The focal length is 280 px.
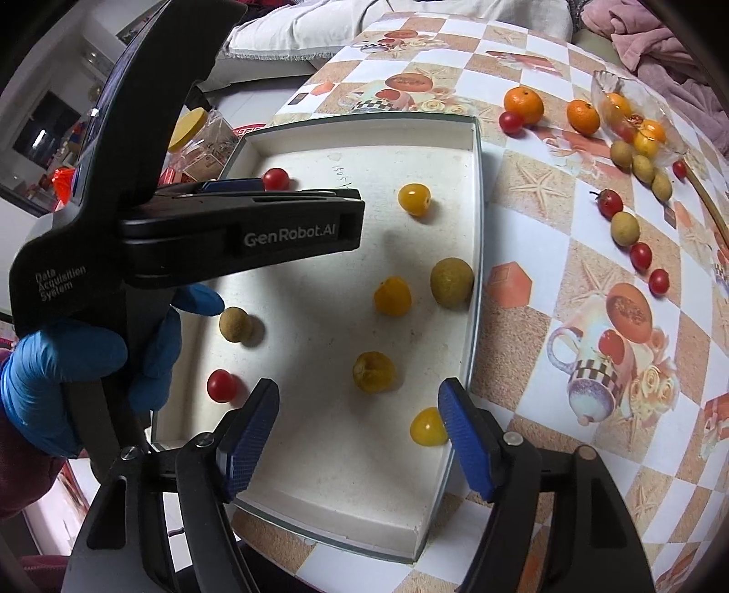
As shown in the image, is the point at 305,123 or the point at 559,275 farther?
the point at 305,123

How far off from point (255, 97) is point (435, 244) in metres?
1.734

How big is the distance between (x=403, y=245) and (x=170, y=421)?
0.228 m

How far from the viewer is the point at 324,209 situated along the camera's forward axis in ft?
0.288

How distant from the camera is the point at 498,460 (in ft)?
0.222

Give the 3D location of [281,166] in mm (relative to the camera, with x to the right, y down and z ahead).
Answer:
(-71, -135, 229)

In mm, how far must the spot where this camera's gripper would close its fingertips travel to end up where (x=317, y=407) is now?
53

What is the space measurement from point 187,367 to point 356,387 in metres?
0.146

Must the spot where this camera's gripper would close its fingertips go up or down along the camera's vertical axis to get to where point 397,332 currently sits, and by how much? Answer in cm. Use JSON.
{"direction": "up", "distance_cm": 2.4}

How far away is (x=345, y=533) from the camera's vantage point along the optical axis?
0.422ft

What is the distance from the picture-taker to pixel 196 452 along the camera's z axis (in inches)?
2.66

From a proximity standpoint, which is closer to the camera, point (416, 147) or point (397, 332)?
point (397, 332)

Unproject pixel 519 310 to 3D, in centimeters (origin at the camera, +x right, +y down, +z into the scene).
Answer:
(10.0, 0.0, 15.4)

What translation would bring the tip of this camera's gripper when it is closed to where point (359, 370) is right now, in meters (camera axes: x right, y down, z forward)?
(0.000, -0.004, 0.022)

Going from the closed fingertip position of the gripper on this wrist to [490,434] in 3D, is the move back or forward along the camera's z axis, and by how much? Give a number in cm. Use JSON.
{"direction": "back", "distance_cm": 5.2}

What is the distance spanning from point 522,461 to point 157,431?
238 millimetres

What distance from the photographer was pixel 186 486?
0.053 meters

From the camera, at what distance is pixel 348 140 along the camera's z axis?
0.209 metres

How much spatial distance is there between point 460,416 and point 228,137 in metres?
0.598

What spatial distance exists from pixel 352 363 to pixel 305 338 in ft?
0.118

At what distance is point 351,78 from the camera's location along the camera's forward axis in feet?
0.815

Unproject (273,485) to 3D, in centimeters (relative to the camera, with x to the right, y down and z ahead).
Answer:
(-6.0, 12.2, 16.4)

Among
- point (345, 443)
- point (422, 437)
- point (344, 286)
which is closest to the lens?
point (422, 437)

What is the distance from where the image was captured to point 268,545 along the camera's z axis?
15.0 cm

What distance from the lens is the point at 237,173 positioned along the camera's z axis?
0.220 metres

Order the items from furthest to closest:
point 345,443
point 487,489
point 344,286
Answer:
1. point 344,286
2. point 345,443
3. point 487,489

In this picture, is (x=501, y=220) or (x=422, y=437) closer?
(x=422, y=437)
